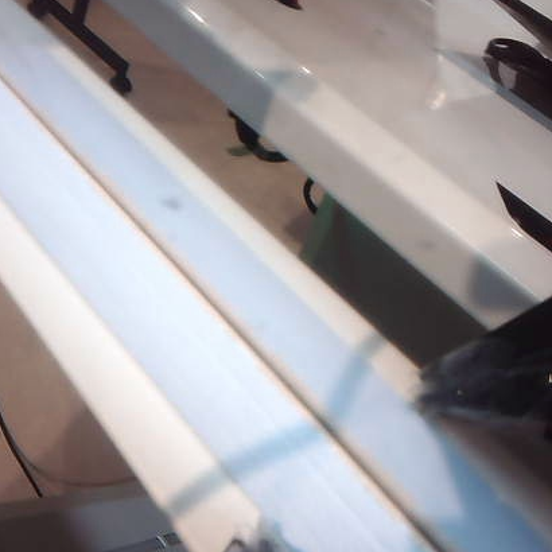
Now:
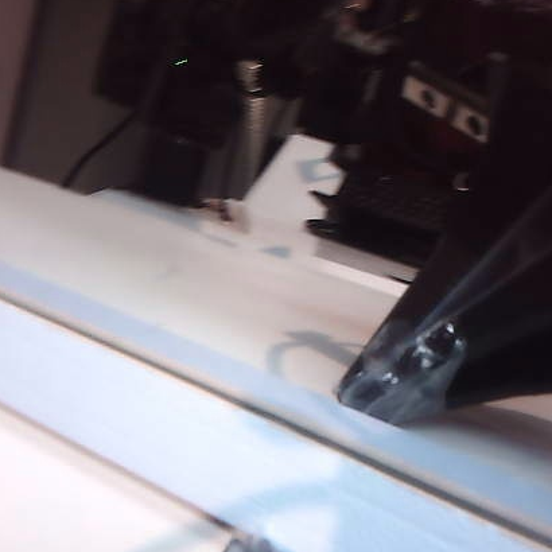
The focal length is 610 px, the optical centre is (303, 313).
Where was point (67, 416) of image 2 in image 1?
out of view
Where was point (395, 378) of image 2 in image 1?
moved
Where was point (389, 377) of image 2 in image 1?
moved
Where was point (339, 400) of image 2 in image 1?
moved
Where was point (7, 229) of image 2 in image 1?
out of view
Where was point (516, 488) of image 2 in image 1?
out of view
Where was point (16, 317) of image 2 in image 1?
out of view
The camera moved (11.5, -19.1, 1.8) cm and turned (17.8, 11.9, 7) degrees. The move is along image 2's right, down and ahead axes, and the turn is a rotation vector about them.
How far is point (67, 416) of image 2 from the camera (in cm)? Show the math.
Same point in image 1: out of view, so can't triangulate
Depth by eye: about 11.3 cm
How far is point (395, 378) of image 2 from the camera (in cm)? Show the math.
Same point in image 1: it moved, so can't triangulate
Depth by eye: about 10.1 cm
